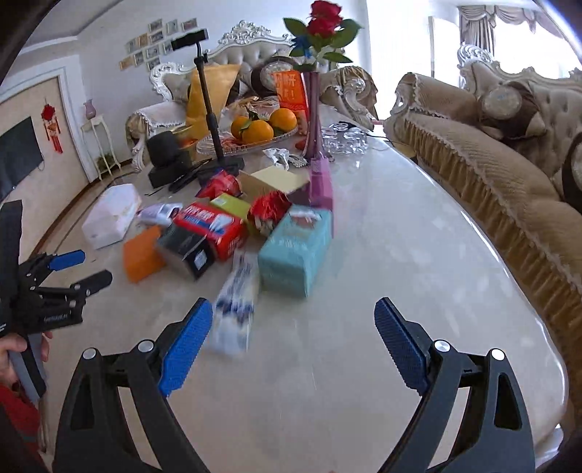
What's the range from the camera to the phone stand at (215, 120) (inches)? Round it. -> 16
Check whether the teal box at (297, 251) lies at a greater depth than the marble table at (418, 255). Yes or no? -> No
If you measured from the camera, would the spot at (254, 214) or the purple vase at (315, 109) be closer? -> spot at (254, 214)
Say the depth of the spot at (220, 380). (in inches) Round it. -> 6
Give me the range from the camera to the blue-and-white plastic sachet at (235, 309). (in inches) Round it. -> 7
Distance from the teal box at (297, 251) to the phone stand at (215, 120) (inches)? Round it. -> 14
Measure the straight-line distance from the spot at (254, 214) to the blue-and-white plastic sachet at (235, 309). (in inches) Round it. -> 5
